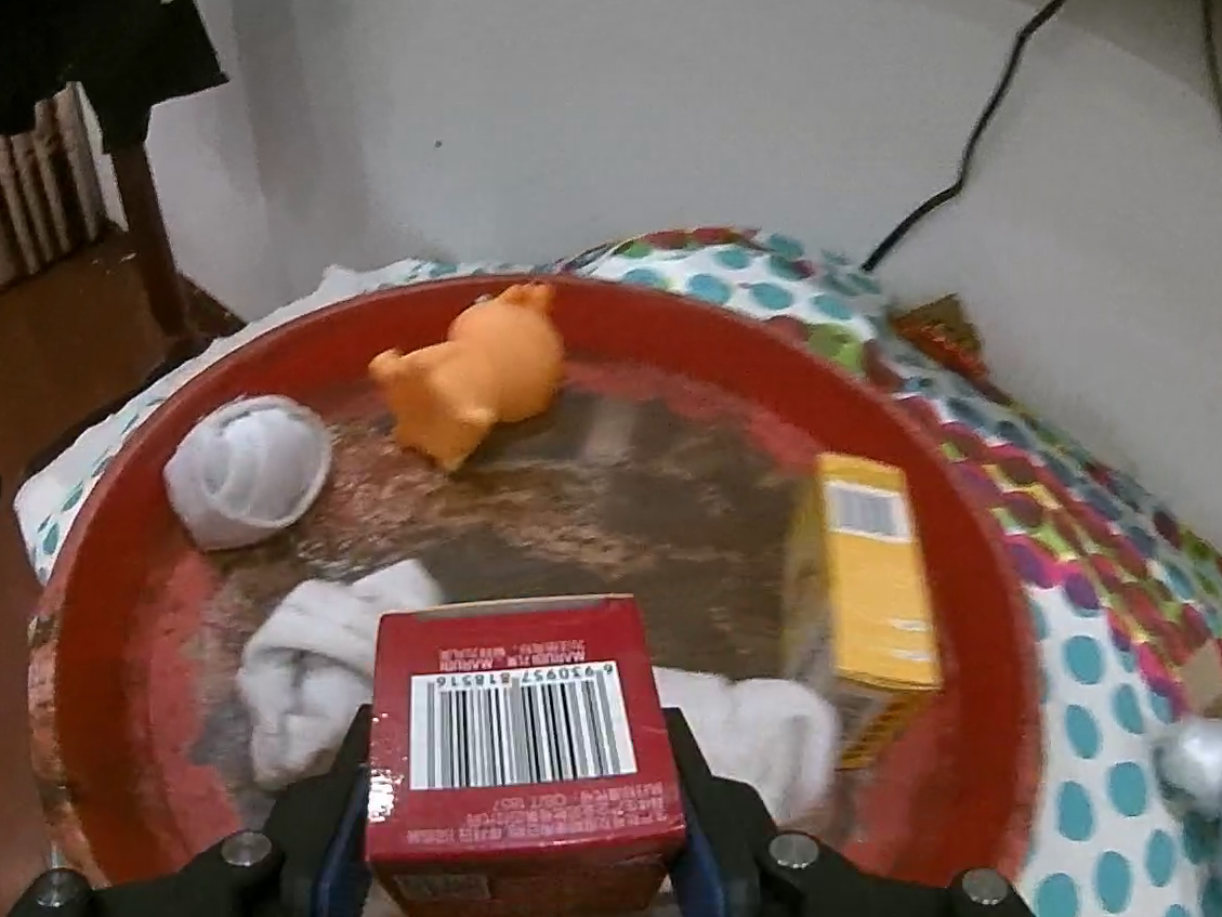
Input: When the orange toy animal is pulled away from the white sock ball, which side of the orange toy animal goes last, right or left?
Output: left
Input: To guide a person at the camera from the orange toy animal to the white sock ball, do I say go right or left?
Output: left
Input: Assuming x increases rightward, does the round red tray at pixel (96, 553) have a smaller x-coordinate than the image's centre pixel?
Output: yes
